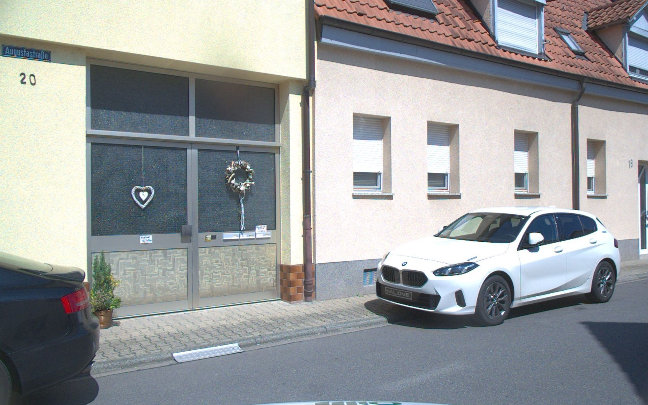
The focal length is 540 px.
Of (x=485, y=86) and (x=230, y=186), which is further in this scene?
(x=485, y=86)

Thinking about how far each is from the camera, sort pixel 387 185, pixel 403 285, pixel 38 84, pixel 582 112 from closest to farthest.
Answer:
pixel 38 84 < pixel 403 285 < pixel 387 185 < pixel 582 112

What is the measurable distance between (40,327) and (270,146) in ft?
16.2

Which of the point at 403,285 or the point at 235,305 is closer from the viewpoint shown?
the point at 403,285

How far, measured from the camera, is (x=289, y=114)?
8468 millimetres

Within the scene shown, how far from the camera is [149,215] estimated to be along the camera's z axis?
740 centimetres

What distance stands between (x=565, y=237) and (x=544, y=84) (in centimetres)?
495

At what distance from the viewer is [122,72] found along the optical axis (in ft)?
23.9

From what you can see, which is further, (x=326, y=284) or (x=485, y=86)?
(x=485, y=86)

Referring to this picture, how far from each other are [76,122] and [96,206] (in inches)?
41.6

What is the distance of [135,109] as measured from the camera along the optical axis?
24.2ft

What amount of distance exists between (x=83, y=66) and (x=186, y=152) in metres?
1.71

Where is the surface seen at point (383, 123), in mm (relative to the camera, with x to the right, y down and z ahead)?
(969, -1284, 9694)

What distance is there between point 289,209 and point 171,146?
2.01 metres

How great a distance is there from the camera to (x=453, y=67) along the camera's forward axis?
10.2 m

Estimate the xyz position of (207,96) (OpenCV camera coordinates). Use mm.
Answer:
(-1784, -1435, 7945)

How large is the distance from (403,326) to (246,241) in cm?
264

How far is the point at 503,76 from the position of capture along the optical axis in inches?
435

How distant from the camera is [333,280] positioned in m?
8.71

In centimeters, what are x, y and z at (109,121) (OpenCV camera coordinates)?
(-289, -98, 716)

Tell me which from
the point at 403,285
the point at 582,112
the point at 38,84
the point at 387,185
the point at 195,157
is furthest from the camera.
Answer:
the point at 582,112

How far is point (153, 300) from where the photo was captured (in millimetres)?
7429

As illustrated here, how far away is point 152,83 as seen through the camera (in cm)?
750
